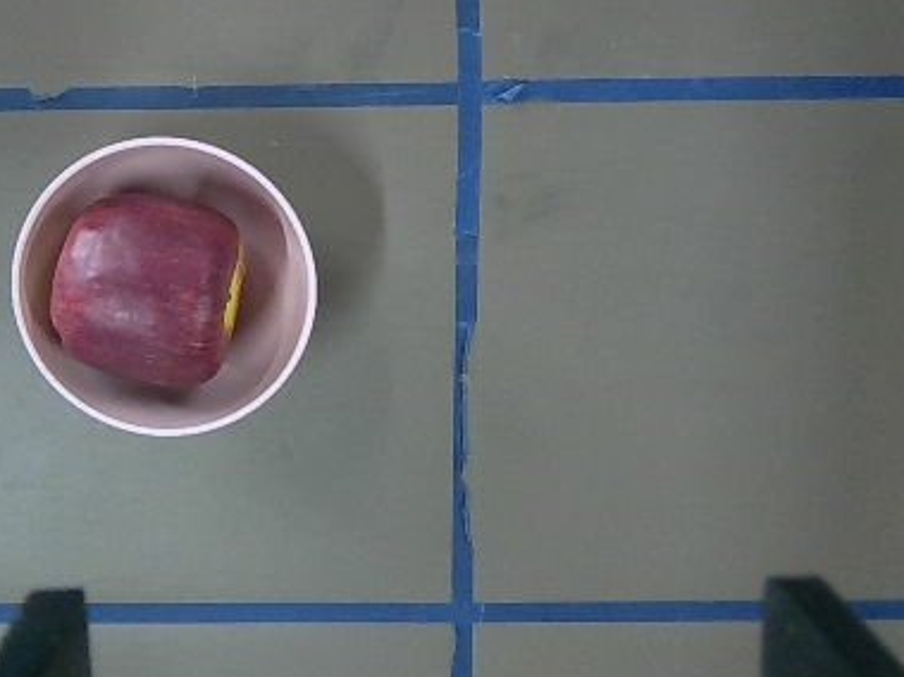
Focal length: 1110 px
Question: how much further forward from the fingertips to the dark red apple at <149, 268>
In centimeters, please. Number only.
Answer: 26.6

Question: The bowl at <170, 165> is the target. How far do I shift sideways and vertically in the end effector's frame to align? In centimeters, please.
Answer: 8.3 left; 4.5 up

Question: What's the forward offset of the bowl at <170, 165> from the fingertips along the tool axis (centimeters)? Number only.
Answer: 30.4

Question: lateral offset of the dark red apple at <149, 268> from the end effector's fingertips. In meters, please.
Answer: 0.086 left

